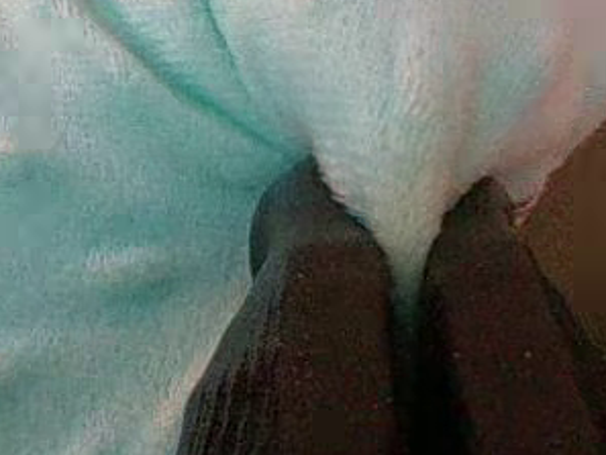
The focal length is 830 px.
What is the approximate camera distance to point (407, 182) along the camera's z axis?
7.9 centimetres

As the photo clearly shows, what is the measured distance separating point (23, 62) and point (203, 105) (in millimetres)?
24

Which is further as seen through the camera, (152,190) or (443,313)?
(152,190)

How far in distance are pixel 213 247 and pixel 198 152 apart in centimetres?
1.2

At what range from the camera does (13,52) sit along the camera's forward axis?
0.105m

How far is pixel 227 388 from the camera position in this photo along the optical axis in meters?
0.068

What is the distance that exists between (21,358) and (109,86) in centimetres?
3.4

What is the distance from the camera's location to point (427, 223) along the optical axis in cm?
7.9

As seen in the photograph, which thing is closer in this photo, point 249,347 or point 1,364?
point 249,347

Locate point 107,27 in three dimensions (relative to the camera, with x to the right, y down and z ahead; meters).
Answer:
(-0.025, -0.026, 0.105)

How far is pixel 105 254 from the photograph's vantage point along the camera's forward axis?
0.104 meters

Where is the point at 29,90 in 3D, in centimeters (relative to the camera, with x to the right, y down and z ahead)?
(-3.5, -1.7, 10.3)

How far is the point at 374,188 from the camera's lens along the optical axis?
0.080m

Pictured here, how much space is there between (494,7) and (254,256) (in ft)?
0.123

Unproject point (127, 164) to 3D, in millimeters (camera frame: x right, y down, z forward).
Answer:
(-22, -8, 103)

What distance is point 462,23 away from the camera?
0.276 feet

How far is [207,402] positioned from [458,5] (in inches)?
1.85

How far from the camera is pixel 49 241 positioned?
10.3cm

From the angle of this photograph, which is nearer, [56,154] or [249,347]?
[249,347]

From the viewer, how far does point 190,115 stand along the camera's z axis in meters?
0.102
